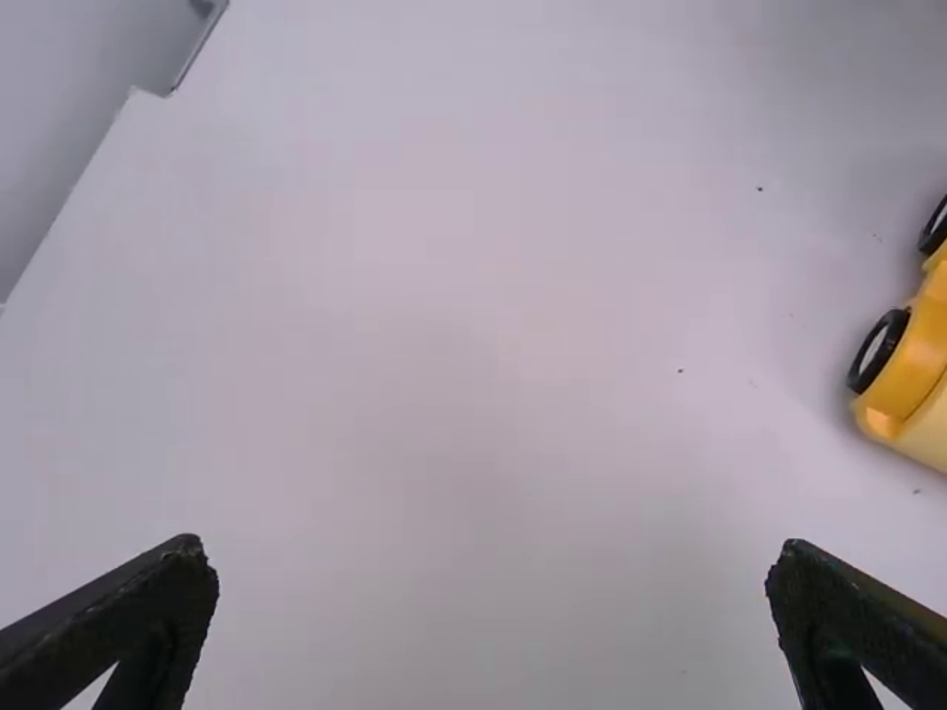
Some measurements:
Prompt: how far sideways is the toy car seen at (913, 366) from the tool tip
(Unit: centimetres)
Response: right: 11.2 cm

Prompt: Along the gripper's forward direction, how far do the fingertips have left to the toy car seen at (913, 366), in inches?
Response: 2.5 in

